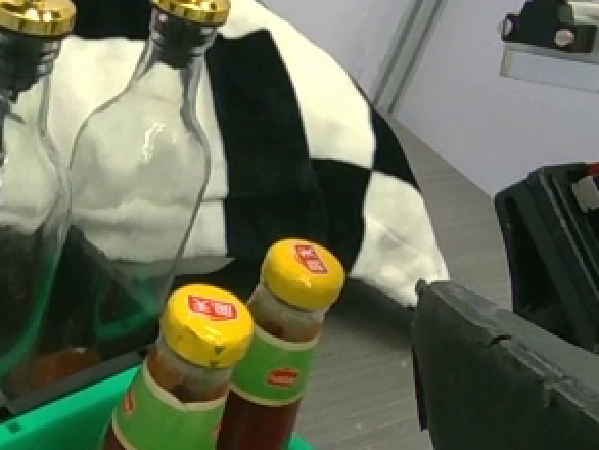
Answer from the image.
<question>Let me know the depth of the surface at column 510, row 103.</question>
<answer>About 96.5cm.</answer>
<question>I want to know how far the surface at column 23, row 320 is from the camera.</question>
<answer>About 37.9cm.</answer>
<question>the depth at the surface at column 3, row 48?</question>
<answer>About 30.9cm.</answer>
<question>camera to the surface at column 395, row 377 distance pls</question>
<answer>About 65.0cm.</answer>
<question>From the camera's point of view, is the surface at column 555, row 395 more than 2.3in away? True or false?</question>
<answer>True.</answer>
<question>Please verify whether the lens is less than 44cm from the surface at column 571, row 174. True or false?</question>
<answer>True.</answer>
